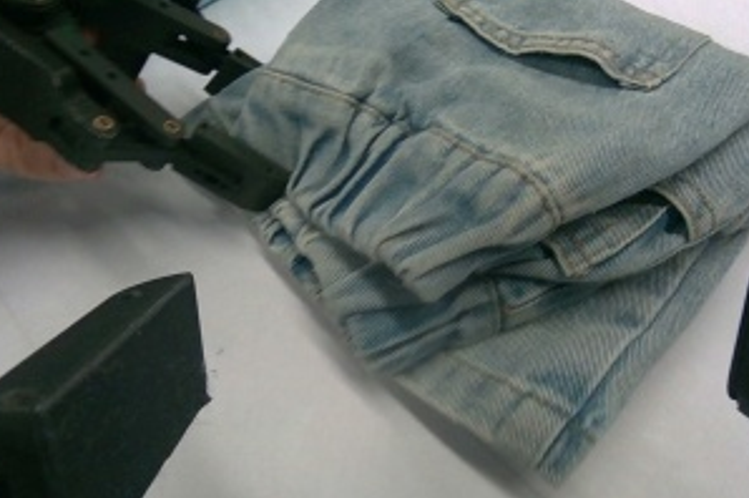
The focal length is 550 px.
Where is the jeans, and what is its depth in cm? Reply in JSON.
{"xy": [541, 152], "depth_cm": 15.3}
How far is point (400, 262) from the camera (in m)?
0.15
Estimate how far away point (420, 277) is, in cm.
14.6
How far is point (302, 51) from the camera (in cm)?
19.5
